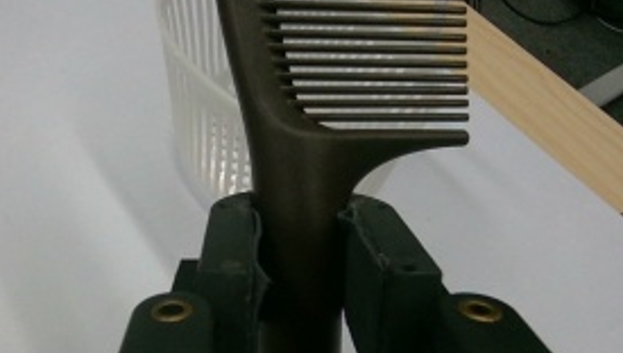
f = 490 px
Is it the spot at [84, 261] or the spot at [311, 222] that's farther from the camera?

the spot at [84, 261]

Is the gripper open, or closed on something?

The gripper is closed around the handle of the comb.

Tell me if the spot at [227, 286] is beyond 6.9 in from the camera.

no

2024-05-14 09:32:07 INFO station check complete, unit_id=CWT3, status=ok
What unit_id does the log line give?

CWT3

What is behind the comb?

A white slatted plastic basket is behind the comb.

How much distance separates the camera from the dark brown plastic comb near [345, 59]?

about 3.8 in

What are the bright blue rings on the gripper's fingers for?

The rings are brass-coloured, not blue.

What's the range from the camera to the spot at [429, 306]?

about 2.9 in

